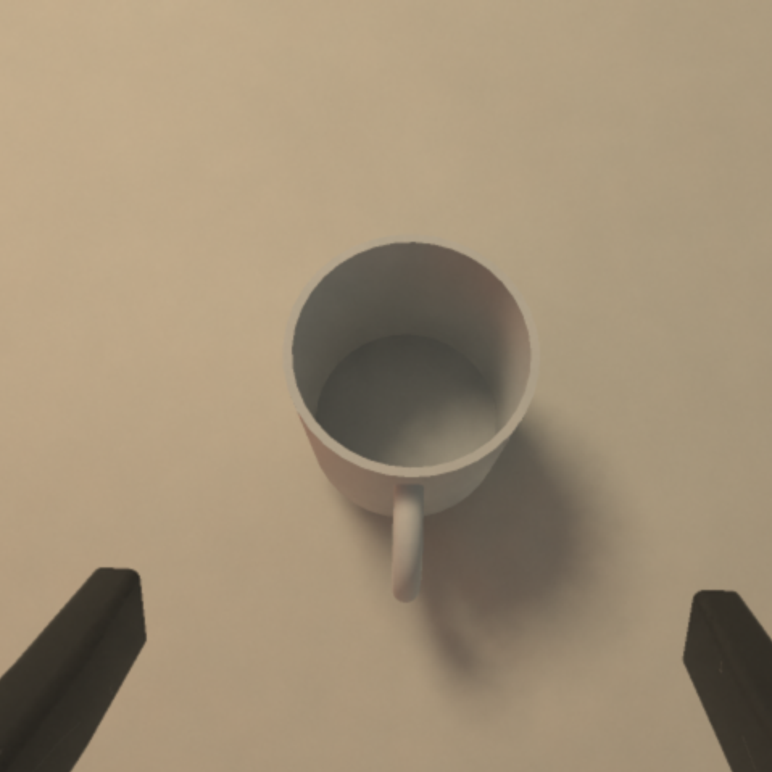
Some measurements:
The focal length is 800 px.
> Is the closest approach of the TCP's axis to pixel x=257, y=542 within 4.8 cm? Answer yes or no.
no
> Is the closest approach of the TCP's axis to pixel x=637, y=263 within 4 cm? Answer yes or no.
no
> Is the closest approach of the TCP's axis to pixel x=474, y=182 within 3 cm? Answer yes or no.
no
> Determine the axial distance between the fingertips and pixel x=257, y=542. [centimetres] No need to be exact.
17 cm along the approach axis.
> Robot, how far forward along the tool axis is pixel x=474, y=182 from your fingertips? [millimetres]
About 277 mm along the axis.
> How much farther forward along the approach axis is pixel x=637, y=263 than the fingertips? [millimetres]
I'd say 256 mm.
